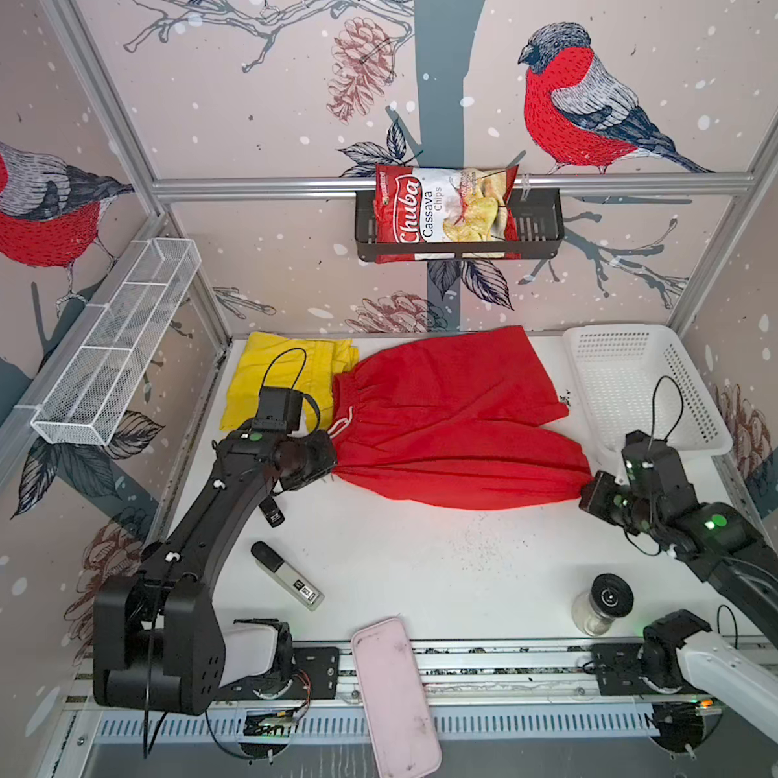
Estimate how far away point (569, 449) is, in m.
0.934
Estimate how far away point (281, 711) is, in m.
0.713
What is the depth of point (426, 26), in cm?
80.0
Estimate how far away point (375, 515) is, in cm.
91.2
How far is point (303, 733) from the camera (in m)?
0.700
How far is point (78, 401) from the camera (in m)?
0.713
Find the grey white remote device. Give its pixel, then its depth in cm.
(304, 591), 79.8 cm
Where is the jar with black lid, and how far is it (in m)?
(608, 598), 0.713 m
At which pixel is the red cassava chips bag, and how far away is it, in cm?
(414, 205), 90.9 cm
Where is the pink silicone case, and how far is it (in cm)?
(399, 709), 69.3 cm
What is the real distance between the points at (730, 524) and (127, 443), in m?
0.985
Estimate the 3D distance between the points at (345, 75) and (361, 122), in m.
0.079
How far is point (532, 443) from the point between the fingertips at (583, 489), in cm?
14.5
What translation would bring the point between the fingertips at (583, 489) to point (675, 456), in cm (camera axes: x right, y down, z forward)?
4.5, -9.4, -21.4
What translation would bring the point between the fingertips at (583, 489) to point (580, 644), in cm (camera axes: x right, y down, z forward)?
-1.4, 24.9, -2.8
